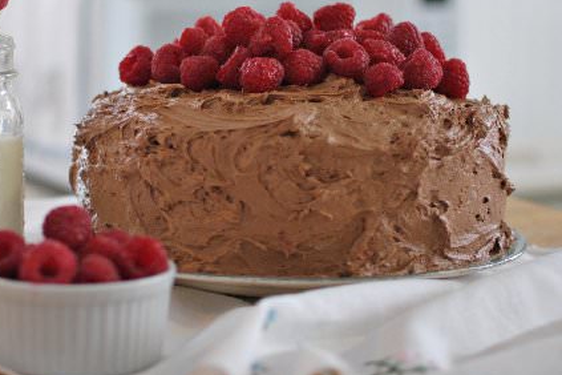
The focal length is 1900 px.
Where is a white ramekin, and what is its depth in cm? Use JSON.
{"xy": [75, 326], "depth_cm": 82.0}
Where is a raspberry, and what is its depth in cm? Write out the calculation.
Position in the image: (48, 263)
Edge pixels: (19, 266), (76, 261)
Span in the image = √((76 - 19)² + (266 - 261)²) = 57 px
Physical span ≈ 2.5 cm
Distance = focal length × physical span / span in the image = 1900 × 2.5 / 57 = 83.3 cm
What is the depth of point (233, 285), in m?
0.915
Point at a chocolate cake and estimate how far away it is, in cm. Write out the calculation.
Position in the image: (298, 149)
Edge pixels: (79, 133), (501, 161)
Span in the image = √((501 - 79)² + (161 - 133)²) = 423 px
Physical span ≈ 21.4 cm
Distance = focal length × physical span / span in the image = 1900 × 21.4 / 423 = 96.1 cm
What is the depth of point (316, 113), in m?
0.945
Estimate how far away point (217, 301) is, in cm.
94.8
